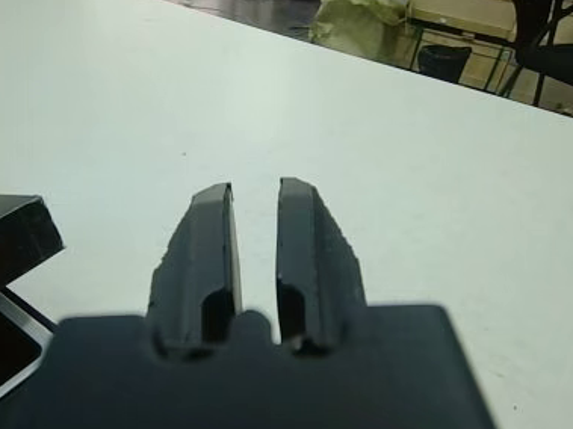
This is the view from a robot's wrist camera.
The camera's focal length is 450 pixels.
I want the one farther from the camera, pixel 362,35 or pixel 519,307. It's pixel 362,35.
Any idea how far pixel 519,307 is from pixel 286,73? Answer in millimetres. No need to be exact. 416 mm or so.
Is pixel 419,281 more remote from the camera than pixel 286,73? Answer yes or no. no
